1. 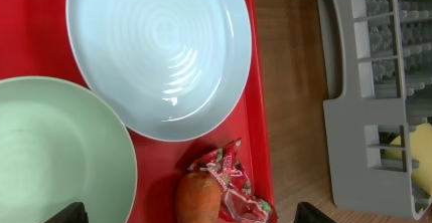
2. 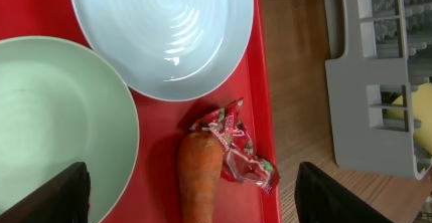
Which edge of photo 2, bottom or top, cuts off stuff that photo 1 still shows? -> top
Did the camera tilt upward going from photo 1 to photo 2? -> no
